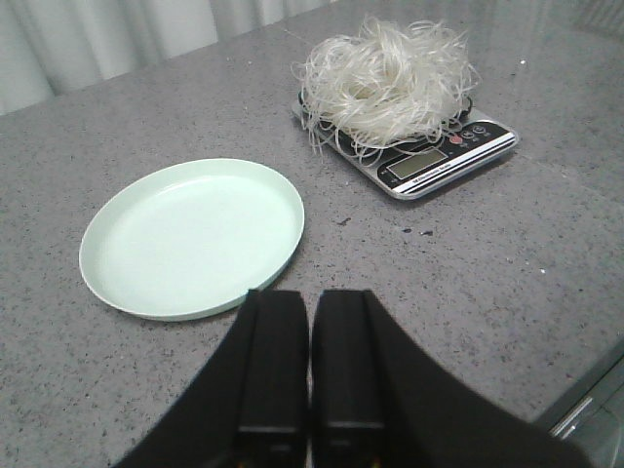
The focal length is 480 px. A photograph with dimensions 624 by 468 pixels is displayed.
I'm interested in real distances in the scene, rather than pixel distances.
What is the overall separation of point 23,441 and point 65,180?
0.936 ft

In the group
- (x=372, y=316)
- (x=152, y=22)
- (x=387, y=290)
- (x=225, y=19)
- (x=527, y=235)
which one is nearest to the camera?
(x=372, y=316)

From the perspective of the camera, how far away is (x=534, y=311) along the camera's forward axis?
0.33 meters

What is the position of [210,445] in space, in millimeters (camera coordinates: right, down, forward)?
(-14, 31, 65)

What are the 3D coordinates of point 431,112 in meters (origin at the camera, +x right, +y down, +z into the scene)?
(0.103, -0.086, 0.415)

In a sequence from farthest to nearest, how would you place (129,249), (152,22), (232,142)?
(152,22) > (232,142) > (129,249)

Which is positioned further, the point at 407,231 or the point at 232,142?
the point at 232,142

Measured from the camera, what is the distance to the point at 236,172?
0.47m

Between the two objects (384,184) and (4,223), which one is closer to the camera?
(384,184)

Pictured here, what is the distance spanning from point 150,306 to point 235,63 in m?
0.44

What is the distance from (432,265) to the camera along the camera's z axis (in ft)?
1.21

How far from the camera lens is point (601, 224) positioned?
1.268 feet

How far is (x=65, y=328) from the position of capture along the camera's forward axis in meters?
0.36

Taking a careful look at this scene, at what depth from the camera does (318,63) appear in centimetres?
47.5

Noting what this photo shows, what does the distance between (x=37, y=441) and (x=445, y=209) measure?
341mm

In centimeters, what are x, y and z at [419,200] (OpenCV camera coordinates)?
(9.6, -1.1, 42.9)

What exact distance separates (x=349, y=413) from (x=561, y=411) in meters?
0.26

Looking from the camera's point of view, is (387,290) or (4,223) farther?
(4,223)

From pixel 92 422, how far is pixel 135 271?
123 millimetres

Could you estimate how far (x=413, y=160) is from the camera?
43.7 centimetres

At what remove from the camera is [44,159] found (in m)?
0.54

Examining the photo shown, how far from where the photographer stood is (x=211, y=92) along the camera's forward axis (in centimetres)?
63.1
